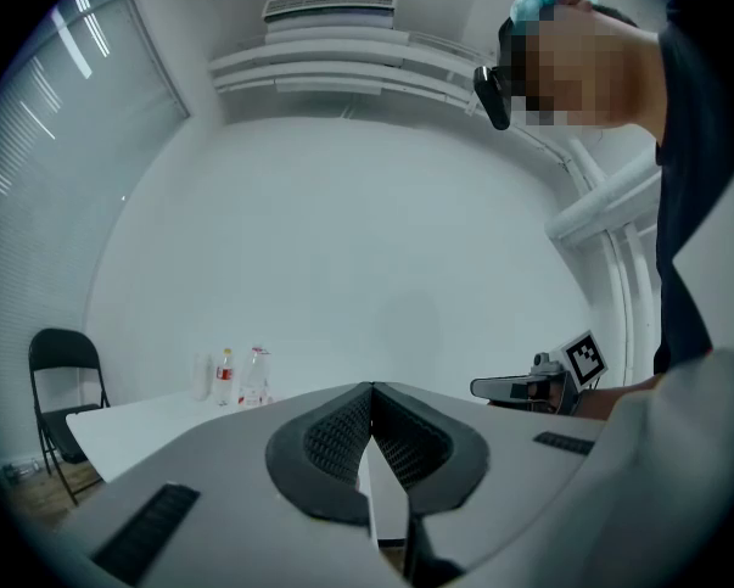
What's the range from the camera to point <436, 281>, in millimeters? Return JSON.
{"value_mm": 820}
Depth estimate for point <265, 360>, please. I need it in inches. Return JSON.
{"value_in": 26.7}
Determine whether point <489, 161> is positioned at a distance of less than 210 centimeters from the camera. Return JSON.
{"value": true}
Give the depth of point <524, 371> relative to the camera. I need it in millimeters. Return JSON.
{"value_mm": 746}
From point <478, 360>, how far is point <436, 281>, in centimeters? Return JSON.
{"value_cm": 42.5}
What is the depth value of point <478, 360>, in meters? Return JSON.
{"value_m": 0.747}
